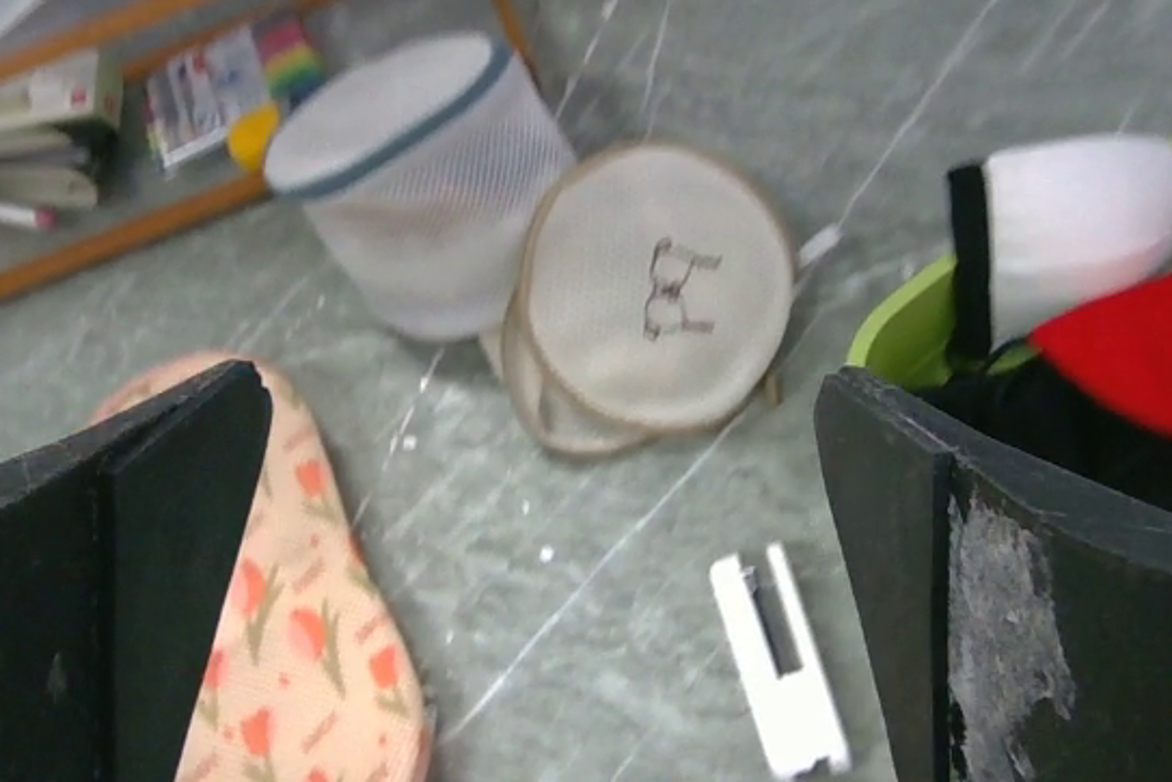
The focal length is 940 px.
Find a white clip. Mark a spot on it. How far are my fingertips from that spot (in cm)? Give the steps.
Where the fingertips would meet: pixel (539, 385), depth ≈ 14.9 cm
White clip: pixel (791, 694), depth ≈ 43.4 cm
Forward = object depth − fingertip depth = 43.4 − 14.9 = 28.5 cm
Right of the fingertips ≈ 10.6 cm
Down from the fingertips ≈ 18.0 cm
Total distance = √(forward² + right² + down²) = √(28.5² + 10.6² + 18.0²) = 35.3 cm
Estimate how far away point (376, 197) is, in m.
0.51
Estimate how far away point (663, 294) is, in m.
0.53
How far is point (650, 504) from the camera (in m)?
0.52
